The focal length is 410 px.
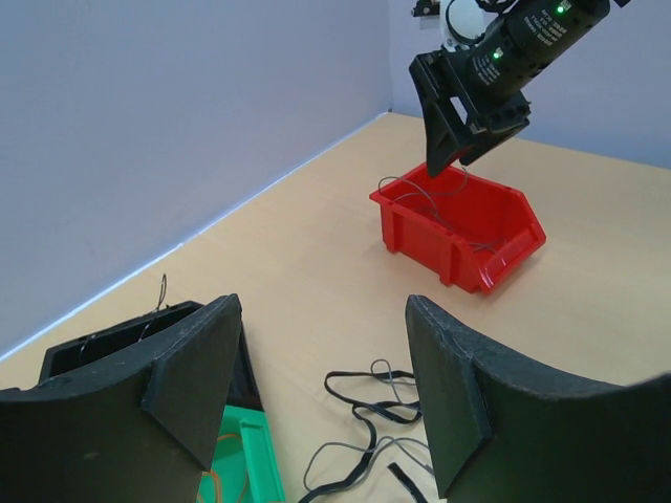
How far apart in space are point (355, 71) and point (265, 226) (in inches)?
14.91

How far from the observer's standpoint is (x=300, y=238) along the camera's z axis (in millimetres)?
596

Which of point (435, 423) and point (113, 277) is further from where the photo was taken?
point (113, 277)

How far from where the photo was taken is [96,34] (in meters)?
0.449

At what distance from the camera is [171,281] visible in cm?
56.1

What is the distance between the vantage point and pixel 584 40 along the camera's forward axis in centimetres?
61.4

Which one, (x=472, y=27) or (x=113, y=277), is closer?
(x=472, y=27)

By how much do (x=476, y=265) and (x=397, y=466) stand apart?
213mm

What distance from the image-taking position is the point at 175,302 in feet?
1.733

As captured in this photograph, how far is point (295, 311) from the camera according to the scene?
48.9 centimetres

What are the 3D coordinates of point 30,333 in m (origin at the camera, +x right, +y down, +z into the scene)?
(-0.390, 0.097, 0.515)

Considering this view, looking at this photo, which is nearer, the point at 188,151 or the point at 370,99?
the point at 188,151

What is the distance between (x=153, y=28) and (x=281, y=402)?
46.0 centimetres

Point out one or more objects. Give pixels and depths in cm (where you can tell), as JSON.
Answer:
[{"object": "black bin", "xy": [105, 341], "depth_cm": 39.4}, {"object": "green bin", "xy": [246, 456], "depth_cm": 32.0}, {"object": "thin orange wire", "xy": [216, 483]}]

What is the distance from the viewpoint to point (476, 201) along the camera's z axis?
1.723ft

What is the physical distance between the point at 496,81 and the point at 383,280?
0.831 ft

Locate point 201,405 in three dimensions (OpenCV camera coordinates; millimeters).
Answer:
(-36, 39, 108)

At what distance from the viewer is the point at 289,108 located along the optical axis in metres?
0.699
